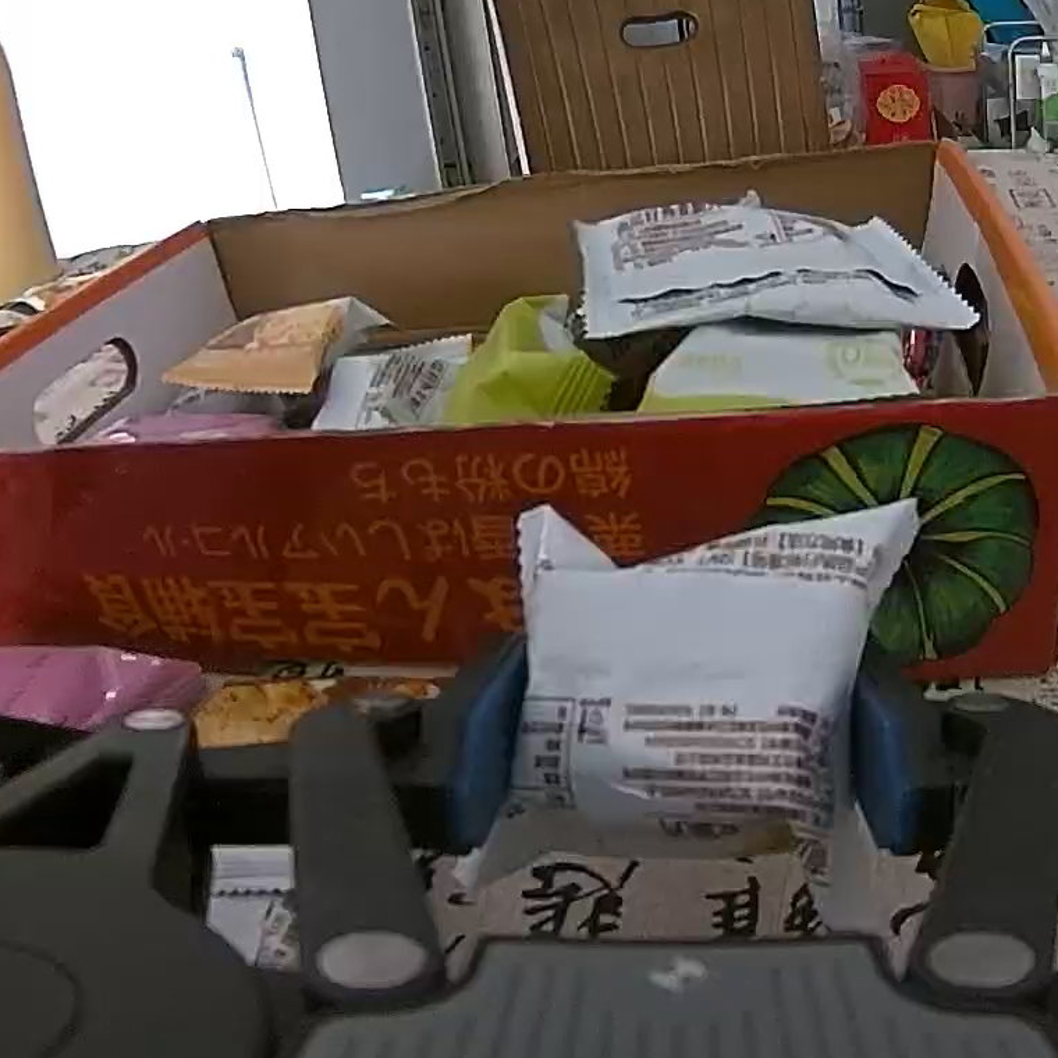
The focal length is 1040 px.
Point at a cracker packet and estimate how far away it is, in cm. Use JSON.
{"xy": [279, 352], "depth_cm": 33.6}
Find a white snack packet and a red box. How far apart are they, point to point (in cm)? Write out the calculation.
White snack packet: pixel (666, 265), depth ≈ 23.5 cm
Red box: pixel (365, 547), depth ≈ 21.4 cm
Difference in the image plane ≈ 8.9 cm
Depth difference = 23.5 − 21.4 = 2.1 cm
Straight-line distance = √(difference in the image plane² + depth difference²) = √(8.9² + 2.1²) = 9.1 cm
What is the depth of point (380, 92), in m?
3.078
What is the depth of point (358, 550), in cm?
21.5
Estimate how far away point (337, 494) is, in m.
0.208
